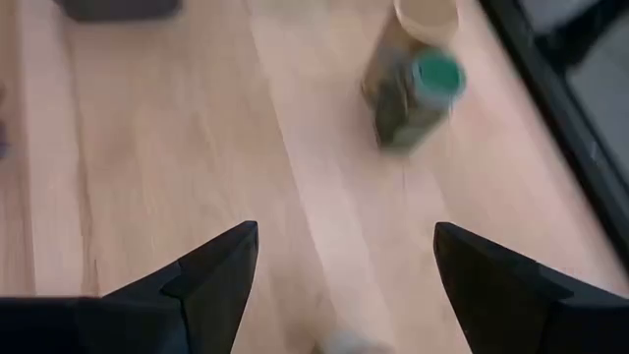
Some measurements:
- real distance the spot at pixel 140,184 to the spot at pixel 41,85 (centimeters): 15.0
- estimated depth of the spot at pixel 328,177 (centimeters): 32.2
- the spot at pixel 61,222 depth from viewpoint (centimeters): 28.1
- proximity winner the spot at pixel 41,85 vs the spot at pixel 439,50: spot at pixel 439,50
